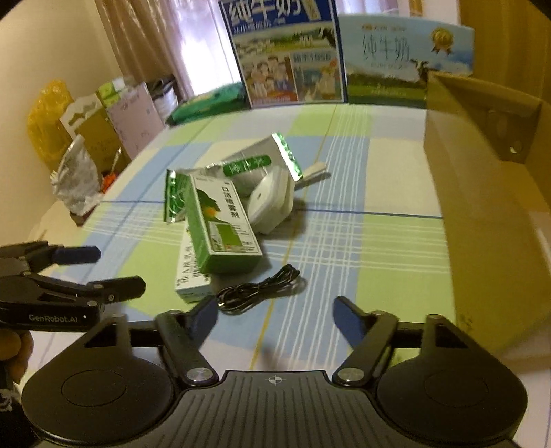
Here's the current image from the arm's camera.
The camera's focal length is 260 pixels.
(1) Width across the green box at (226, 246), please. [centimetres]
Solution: Around 6.2 centimetres.
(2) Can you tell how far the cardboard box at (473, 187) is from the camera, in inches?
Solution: Around 6.2 inches.
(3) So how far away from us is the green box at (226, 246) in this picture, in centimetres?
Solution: Around 23.3 centimetres.
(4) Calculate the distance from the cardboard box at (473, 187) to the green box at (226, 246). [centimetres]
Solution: Around 22.0 centimetres.
